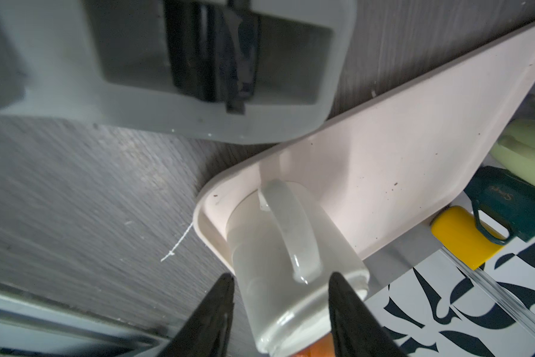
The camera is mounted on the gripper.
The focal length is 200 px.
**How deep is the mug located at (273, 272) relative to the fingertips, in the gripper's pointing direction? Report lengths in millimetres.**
13 millimeters

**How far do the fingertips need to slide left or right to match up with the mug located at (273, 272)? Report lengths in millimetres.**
left 2 millimeters

